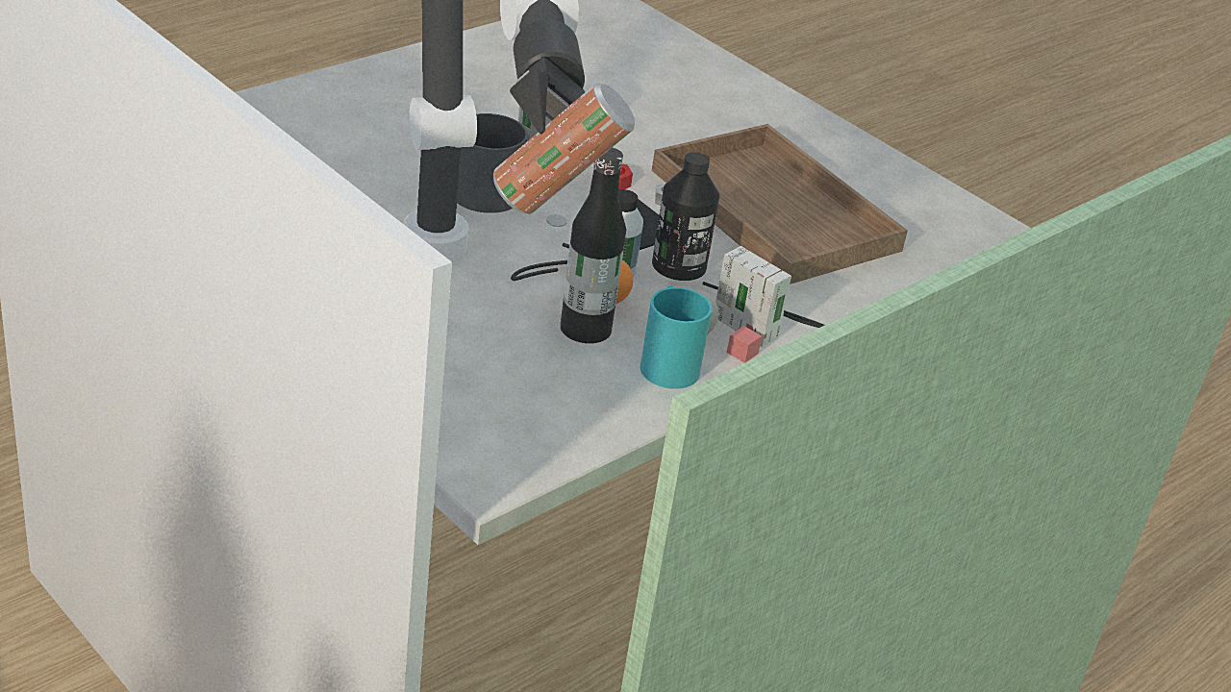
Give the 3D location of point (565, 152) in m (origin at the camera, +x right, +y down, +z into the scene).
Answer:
(-0.044, -0.173, 1.532)

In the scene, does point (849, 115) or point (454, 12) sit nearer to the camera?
point (454, 12)

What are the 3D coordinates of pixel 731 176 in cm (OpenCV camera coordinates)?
(15.5, -22.6, 229.3)

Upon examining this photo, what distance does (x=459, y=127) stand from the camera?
195.3 cm

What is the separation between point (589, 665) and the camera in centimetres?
252.0

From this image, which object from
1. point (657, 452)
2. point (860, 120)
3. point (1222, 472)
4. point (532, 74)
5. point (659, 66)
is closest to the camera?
point (532, 74)

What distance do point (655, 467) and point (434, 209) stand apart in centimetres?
99.9

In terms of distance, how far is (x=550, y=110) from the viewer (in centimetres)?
160.9

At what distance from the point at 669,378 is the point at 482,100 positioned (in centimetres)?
66.6

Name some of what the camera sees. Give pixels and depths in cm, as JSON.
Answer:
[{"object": "bottle", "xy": [686, 221], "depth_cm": 203.1}]

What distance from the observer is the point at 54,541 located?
2.412m

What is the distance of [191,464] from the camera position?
1952 mm

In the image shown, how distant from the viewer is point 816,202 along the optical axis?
2264 millimetres

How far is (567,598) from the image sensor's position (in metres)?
2.627

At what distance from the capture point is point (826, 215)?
2239mm

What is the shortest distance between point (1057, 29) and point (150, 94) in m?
3.332

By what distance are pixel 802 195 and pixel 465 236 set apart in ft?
1.592

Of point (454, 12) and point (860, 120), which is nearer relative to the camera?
point (454, 12)
